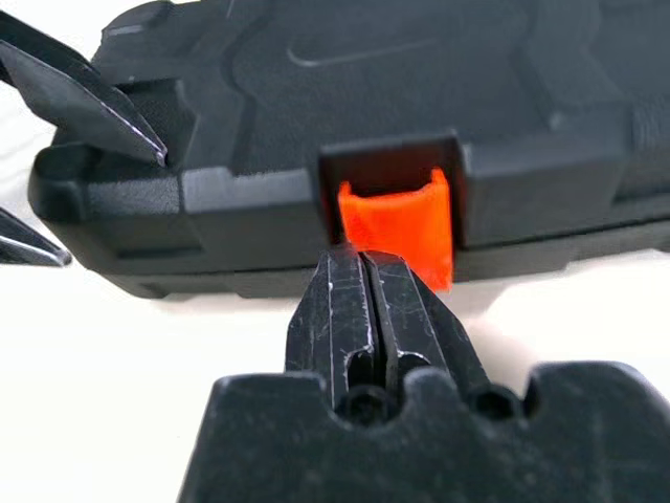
the orange latch at (397, 225) depth value ... 11 cm
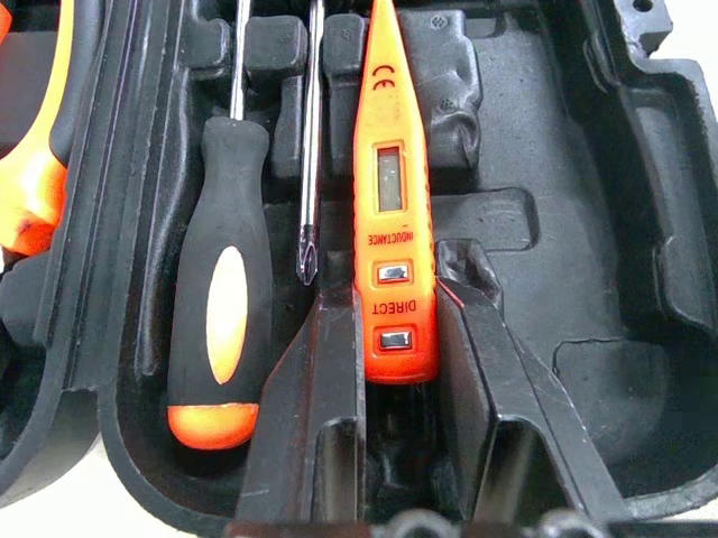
the surface at (221, 79) depth value ... 12 cm
